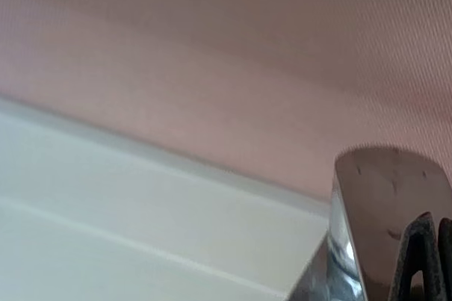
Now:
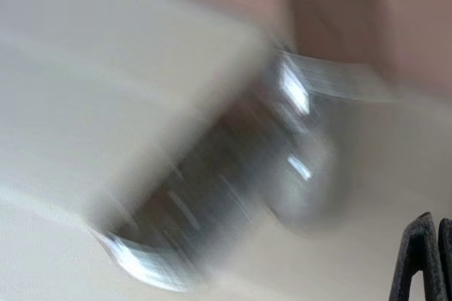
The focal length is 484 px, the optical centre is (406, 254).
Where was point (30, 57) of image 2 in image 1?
[64, 229]
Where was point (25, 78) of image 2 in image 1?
[58, 253]
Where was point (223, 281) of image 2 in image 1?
out of view
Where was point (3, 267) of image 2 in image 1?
out of view
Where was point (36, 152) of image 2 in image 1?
out of view
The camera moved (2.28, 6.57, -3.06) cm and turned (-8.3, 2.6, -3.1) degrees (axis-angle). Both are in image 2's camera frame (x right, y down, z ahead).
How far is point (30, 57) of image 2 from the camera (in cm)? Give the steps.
In image 1: (64, 229)
Lens distortion: too large to triangulate
Estimated depth ≈ 34.8 cm
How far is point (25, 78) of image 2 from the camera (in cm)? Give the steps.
In image 1: (58, 253)
Lens distortion: too large to triangulate
Estimated depth ≈ 33.6 cm
